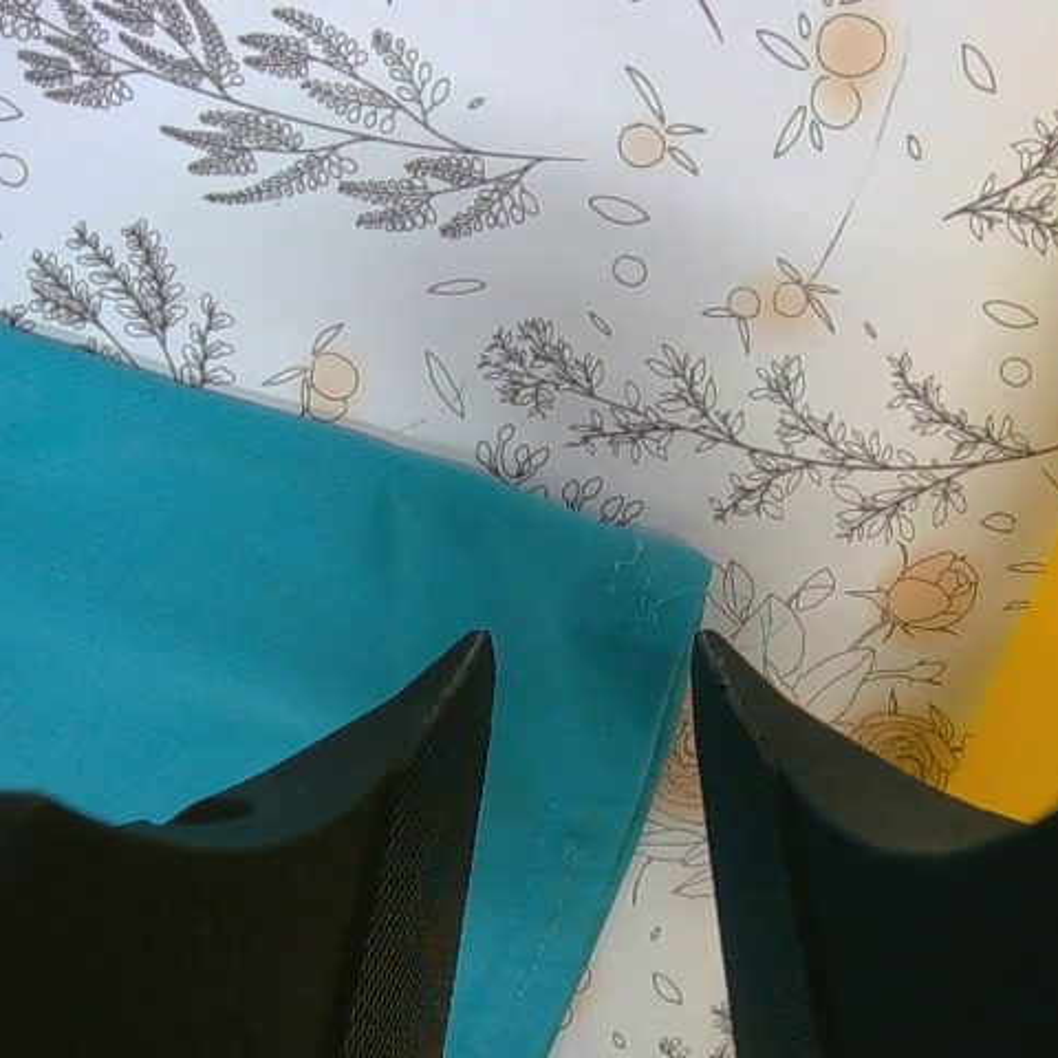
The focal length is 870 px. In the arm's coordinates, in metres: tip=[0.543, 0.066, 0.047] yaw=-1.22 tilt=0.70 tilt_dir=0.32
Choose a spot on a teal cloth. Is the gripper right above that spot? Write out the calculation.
Teal cloth: pixel (159, 583)
Where the gripper would land: (588, 608)
Gap right in the picture ≈ -0.087 m
Gap up in the picture ≈ 0.005 m
Picture right, in the arm's axes = (cos(yaw), sin(yaw)) = (cos(-1.22), sin(-1.22)) = (0.344, -0.939)
Picture up, in the arm's axes = (-sin(yaw), cos(yaw)) = (0.939, 0.344)
Move = gap right · picture right + gap up · picture up = -0.087 · (0.344, -0.939) + 0.005 · (0.939, 0.344) = (-0.025, 0.083) m
New position = tip + move = (0.543, 0.066) + (-0.025, 0.083) = (0.518, 0.149) m
Length of the move = √((-0.025)² + 0.083²) = 0.087 m
Lined up (within 0.02 m)? 0.087 ≥ 0.02, so no
